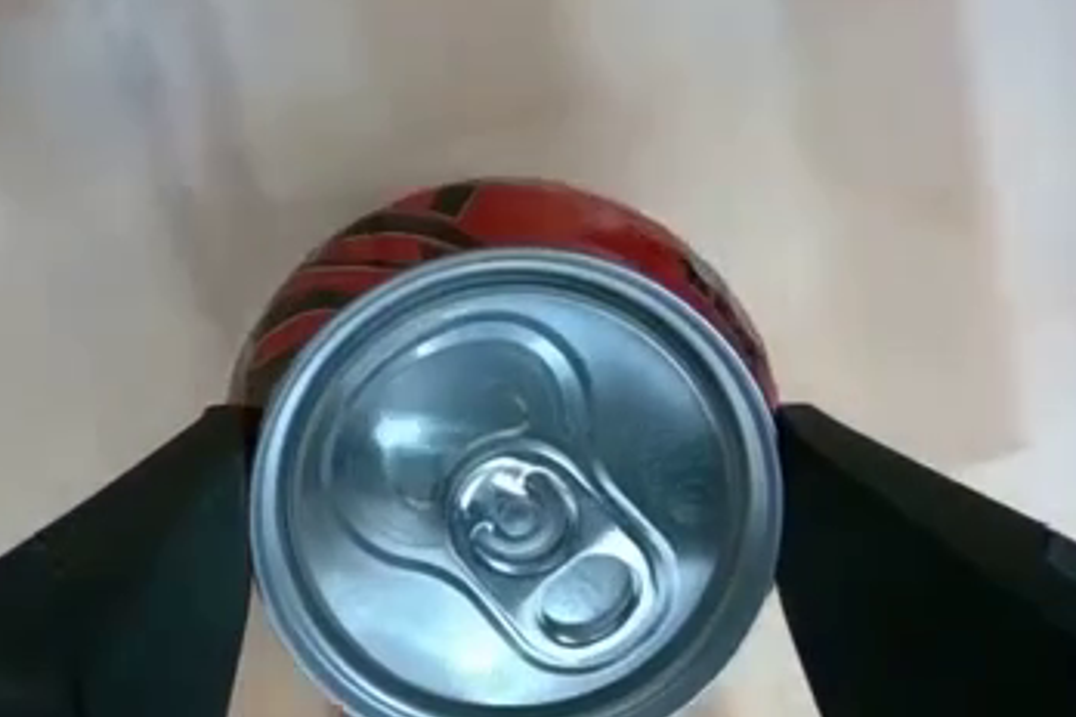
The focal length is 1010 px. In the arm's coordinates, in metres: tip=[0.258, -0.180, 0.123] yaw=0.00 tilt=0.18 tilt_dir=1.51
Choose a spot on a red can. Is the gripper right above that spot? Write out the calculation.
Red can: pixel (514, 508)
Spot straight below the gripper: (534, 461)
Error right in the picture ≈ -0.003 m
Error up in the picture ≈ -0.003 m
Picture right, in the arm's axes = (cos(yaw), sin(yaw)) = (cos(0.00), sin(0.00)) = (1.000, 0.000)
Picture up, in the arm's axes = (-sin(yaw), cos(yaw)) = (0.000, 1.000)
Move = error right × picture right + error up × picture up = -0.003 × (1.000, 0.000) + (-0.003) × (0.000, 1.000) = (-0.003, -0.003) m
Target = tip + move = (0.258, -0.180) + (-0.003, -0.003) = (0.255, -0.183) m
Length of the move = √((-0.003)² + (-0.003)²) = 0.004 m
Lined up (within 0.02 m)? 0.004 < 0.02, so yes
